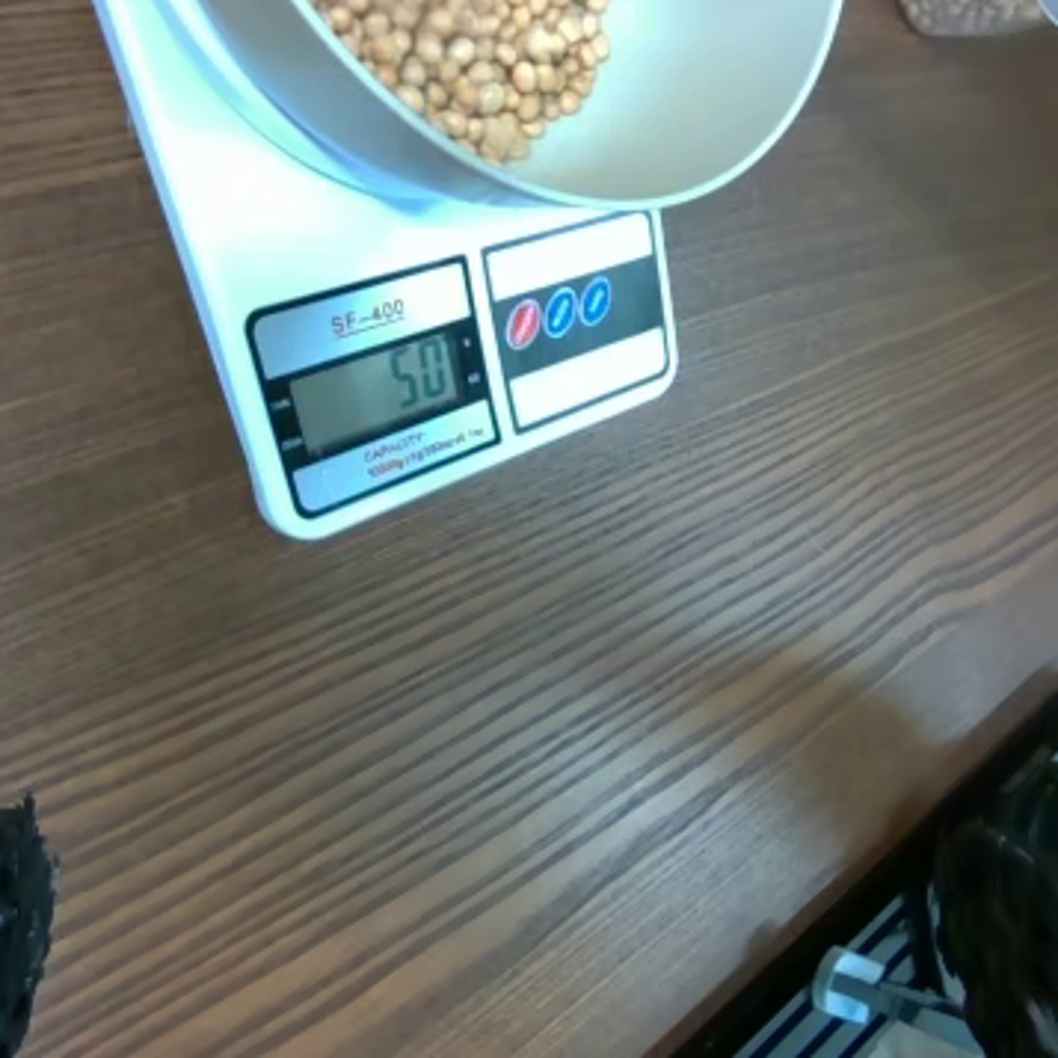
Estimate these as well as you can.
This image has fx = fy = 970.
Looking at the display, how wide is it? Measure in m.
0.020

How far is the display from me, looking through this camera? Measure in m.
0.259

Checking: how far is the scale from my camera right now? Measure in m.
0.266

